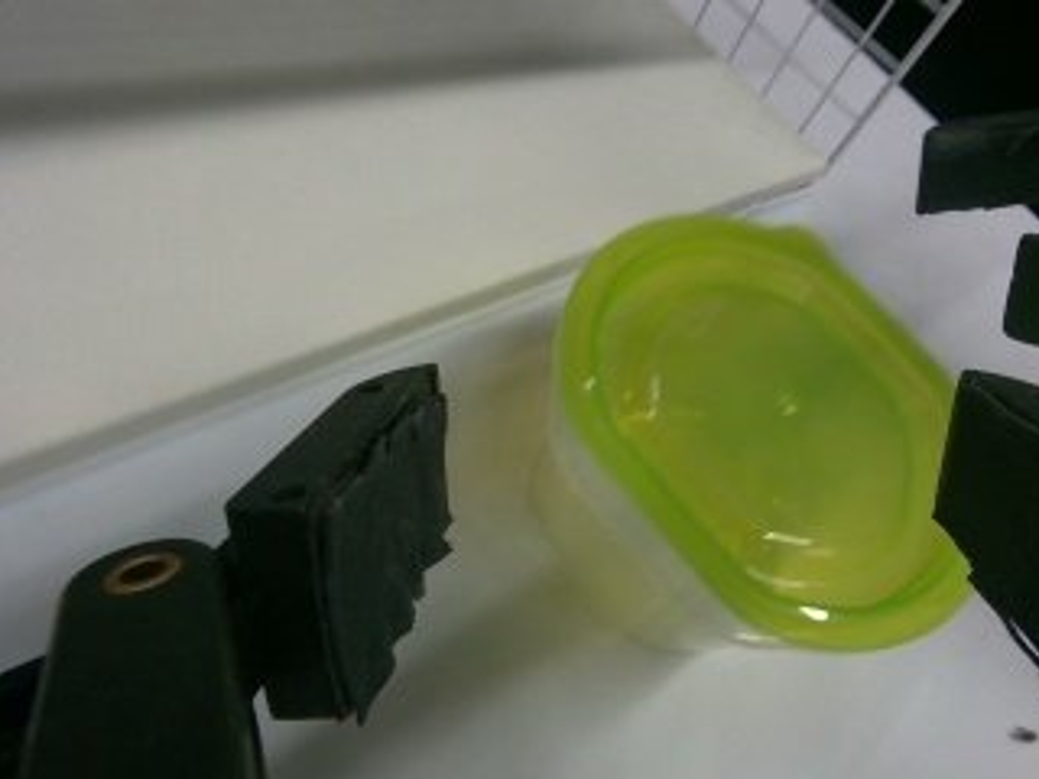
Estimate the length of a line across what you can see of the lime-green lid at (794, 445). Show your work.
Real size ≈ 10.1 cm
Edges: (604, 250), (953, 609)
Size in pixels = √((953 − 604)² + (609 − 250)²) = 501 px
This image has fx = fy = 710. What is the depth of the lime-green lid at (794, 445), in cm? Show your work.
Depth = focal length × real size / size in pixels = 710 × 10.1 / 501 = 14.3 cm
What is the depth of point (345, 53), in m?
0.226
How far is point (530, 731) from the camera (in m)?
0.151
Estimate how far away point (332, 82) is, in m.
0.216
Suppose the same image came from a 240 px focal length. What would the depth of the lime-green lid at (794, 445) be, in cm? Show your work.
Depth = focal length × real size / size in pixels = 240 × 10.1 / 501 = 4.8 cm
